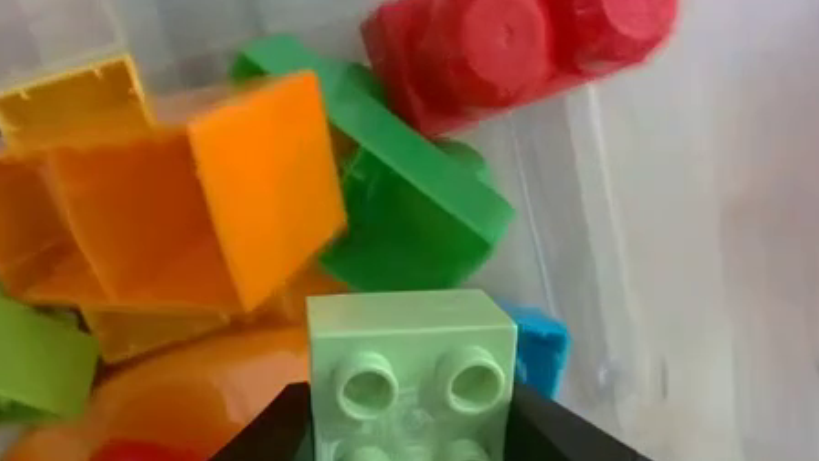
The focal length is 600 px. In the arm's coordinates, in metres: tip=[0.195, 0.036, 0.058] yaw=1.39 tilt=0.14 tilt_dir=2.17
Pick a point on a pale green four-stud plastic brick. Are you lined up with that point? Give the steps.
Pale green four-stud plastic brick: pixel (412, 352)
Where the gripper would land: (417, 417)
Offset right in the picture: about -0.004 m
Offset up in the picture: about 0.018 m
Picture right, in the arm's axes = (cos(yaw), sin(yaw)) = (cos(1.39), sin(1.39)) = (0.180, 0.984)
Picture up, in the arm's axes = (-sin(yaw), cos(yaw)) = (-0.984, 0.180)
Move = offset right * picture right + offset up * picture up = -0.004 * (0.180, 0.984) + 0.018 * (-0.984, 0.180) = (-0.018, -0.001) m
Goal = tip + move = (0.195, 0.036) + (-0.018, -0.001) = (0.177, 0.035) m
Length of the move = sqrt((-0.018)^2 + (-0.001)^2) = 0.018 m
Lined up (within 0.02 m)? 0.018 < 0.02, so yes
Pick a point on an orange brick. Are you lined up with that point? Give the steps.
Orange brick: pixel (169, 216)
Where the gripper would land: (417, 417)
Offset right in the picture: about -0.042 m
Offset up in the picture: about 0.036 m
Picture right, in the arm's axes = (cos(yaw), sin(yaw)) = (cos(1.39), sin(1.39)) = (0.180, 0.984)
Picture up, in the arm's axes = (-sin(yaw), cos(yaw)) = (-0.984, 0.180)
Move = offset right * picture right + offset up * picture up = -0.042 * (0.180, 0.984) + 0.036 * (-0.984, 0.180) = (-0.043, -0.035) m
Goal = tip + move = (0.195, 0.036) + (-0.043, -0.035) = (0.152, 0.001) m
Length of the move = sqrt((-0.043)^2 + (-0.035)^2) = 0.055 m
Lined up (within 0.02 m)? 0.055 >= 0.02, so no
